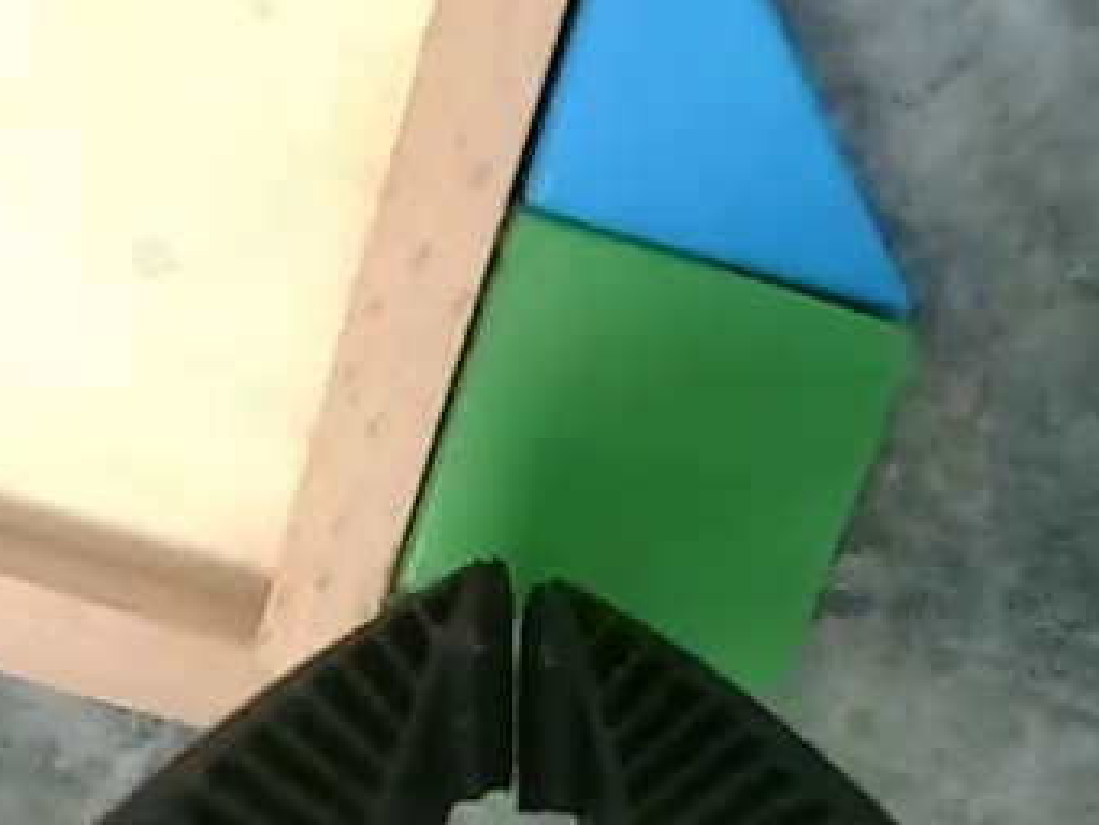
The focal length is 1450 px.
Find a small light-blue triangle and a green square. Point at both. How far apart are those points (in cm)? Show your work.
Small light-blue triangle: pixel (694, 66), depth ≈ 11.6 cm
Green square: pixel (662, 436), depth ≈ 12.4 cm
Offset across the image ≈ 3.0 cm
Depth offset = 12.4 − 11.6 = 0.8 cm
Straight-line distance = √(offset across the image² + depth offset²) = √(3.0² + 0.8²) = 3.1 cm
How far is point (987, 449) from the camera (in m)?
0.135
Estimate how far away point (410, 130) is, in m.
0.116
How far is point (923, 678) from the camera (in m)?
0.140
